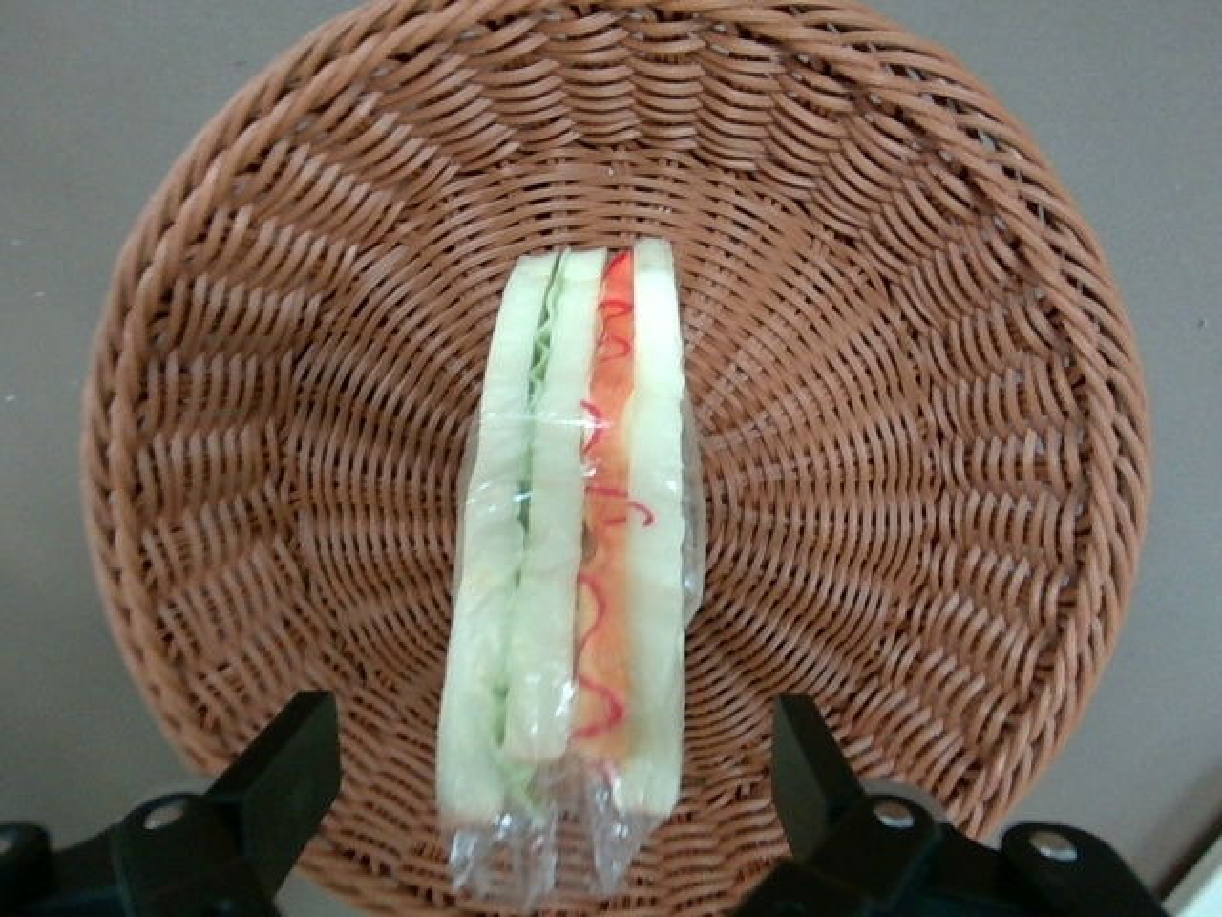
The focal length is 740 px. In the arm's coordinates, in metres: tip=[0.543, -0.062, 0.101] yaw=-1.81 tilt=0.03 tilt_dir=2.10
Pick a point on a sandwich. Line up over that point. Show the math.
Sandwich: pixel (583, 516)
Spot straight below the gripper: (561, 705)
Gap right in the image ≈ 0.004 m
Gap up in the image ≈ 0.041 m
Image right, in the arm's axes = (cos(yaw), sin(yaw)) = (cos(-1.81), sin(-1.81)) = (-0.237, -0.972)
Image up, in the arm's axes = (-sin(yaw), cos(yaw)) = (0.972, -0.237)
Move = gap right · image right + gap up · image up = 0.004 · (-0.237, -0.972) + 0.041 · (0.972, -0.237) = (0.039, -0.014) m
Goal = tip + move = (0.543, -0.062) + (0.039, -0.014) = (0.582, -0.076) m
Length of the move = √(0.039² + (-0.014)²) = 0.041 m
Lined up before moving (within 0.02 m)? 0.041 ≥ 0.02, so no
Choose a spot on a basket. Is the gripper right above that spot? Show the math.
Basket: pixel (917, 440)
Spot straight below the gripper: (561, 705)
Gap right in the image ≈ 0.107 m
Gap up in the image ≈ 0.046 m
Image right, in the arm's axes = (cos(yaw), sin(yaw)) = (cos(-1.81), sin(-1.81)) = (-0.237, -0.972)
Image up, in the arm's axes = (-sin(yaw), cos(yaw)) = (0.972, -0.237)
Move = gap right · image right + gap up · image up = 0.107 · (-0.237, -0.972) + 0.046 · (0.972, -0.237) = (0.019, -0.115) m
Goal = tip + move = (0.543, -0.062) + (0.019, -0.115) = (0.562, -0.177) m
Length of the move = √(0.019² + (-0.115)²) = 0.117 m
Lined up (within 0.02 m)? 0.117 ≥ 0.02, so no
